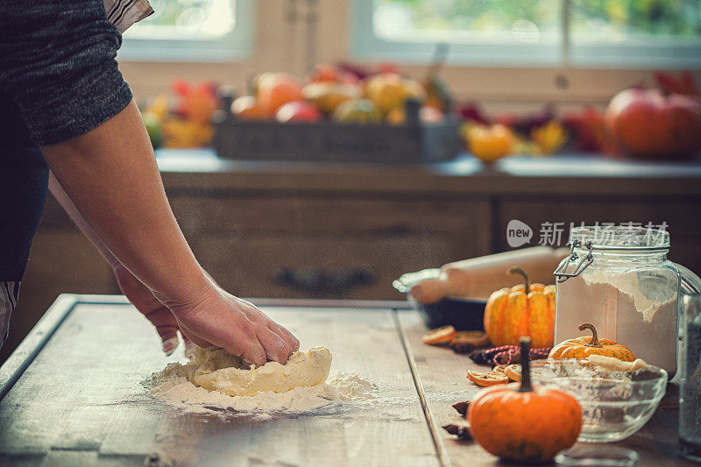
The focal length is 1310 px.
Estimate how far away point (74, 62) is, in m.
1.171
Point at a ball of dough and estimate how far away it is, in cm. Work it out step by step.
Location: (258, 377)
Edges: (188, 373), (329, 370)
Span in the image = √((329 - 188)² + (373 - 370)²) = 141 px
Actual span ≈ 14.4 cm
Depth = focal length × actual span / span in the image = 1310 × 14.4 / 141 = 133.8 cm
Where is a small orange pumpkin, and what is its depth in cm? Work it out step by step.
Location: (525, 418)
Edges: (468, 413), (581, 423)
Span in the image = √((581 - 468)² + (423 - 413)²) = 113 px
Actual span ≈ 9.8 cm
Depth = focal length × actual span / span in the image = 1310 × 9.8 / 113 = 113.6 cm
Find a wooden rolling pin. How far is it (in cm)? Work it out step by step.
Location: (490, 274)
Edges: (409, 292), (567, 253)
Span in the image = √((567 - 409)² + (292 - 253)²) = 163 px
Actual span ≈ 20.2 cm
Depth = focal length × actual span / span in the image = 1310 × 20.2 / 163 = 162.3 cm
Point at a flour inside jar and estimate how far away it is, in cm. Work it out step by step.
Location: (622, 311)
Edges: (557, 290), (676, 329)
Span in the image = √((676 - 557)² + (329 - 290)²) = 125 px
Actual span ≈ 12.9 cm
Depth = focal length × actual span / span in the image = 1310 × 12.9 / 125 = 135.2 cm
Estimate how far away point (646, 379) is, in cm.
118.3
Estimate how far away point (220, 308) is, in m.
1.308
